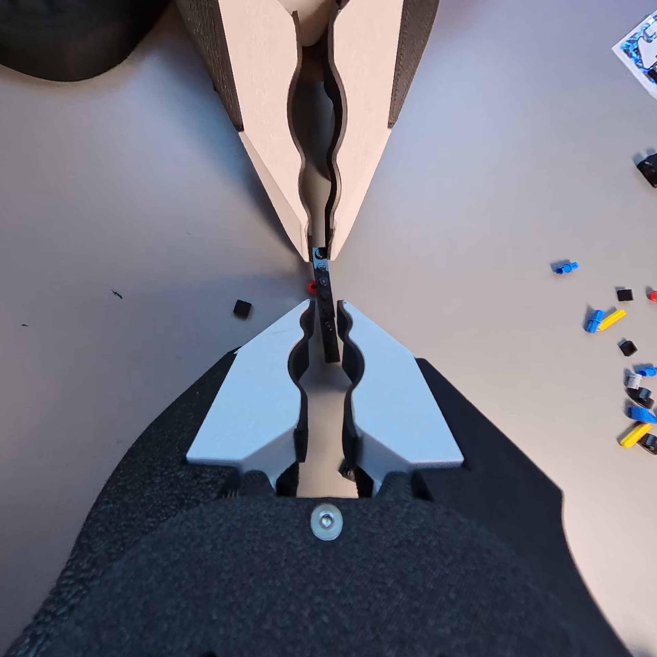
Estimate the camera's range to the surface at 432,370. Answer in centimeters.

Approx. 8.9 centimeters.

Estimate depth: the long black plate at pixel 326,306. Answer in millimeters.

Approx. 153 millimeters.

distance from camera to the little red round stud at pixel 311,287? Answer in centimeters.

Approx. 16.2 centimeters.

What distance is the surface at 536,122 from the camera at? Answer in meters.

Approx. 0.196 meters.

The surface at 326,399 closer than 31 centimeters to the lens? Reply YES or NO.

YES.

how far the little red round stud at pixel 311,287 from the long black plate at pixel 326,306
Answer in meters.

Approx. 0.017 meters.

